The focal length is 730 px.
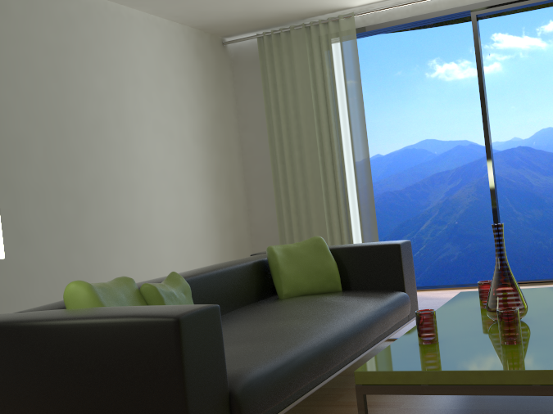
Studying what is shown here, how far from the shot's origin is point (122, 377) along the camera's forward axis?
88.9 inches

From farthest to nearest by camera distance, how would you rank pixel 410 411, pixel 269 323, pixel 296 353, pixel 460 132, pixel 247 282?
pixel 460 132 > pixel 247 282 > pixel 269 323 > pixel 410 411 > pixel 296 353

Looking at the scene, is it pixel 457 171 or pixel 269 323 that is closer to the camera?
pixel 269 323

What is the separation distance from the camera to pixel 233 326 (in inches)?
135

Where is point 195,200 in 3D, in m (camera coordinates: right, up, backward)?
(-0.72, 0.06, -6.49)

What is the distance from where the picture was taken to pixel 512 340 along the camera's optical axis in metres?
2.49

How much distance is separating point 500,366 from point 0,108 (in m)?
3.57

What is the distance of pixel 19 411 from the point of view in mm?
2450

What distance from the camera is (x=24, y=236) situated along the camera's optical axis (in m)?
4.68

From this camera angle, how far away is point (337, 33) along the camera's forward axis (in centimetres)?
670

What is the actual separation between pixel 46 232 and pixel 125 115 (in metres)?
1.29

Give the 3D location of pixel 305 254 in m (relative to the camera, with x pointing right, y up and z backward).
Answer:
(0.17, -0.29, -4.32)

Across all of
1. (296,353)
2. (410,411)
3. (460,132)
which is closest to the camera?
(296,353)

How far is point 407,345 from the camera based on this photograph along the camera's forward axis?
2.68 m

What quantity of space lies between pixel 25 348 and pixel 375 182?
10.4m

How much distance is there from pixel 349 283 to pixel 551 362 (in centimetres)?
224

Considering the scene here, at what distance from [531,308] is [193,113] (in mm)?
4146

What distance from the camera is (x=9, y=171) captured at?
4622mm

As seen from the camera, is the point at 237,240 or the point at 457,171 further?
the point at 457,171

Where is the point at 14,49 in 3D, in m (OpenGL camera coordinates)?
(-1.68, 1.02, -4.76)

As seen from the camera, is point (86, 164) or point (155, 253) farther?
point (155, 253)

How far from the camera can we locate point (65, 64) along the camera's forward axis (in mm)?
5174

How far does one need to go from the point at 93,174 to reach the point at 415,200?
26.5ft
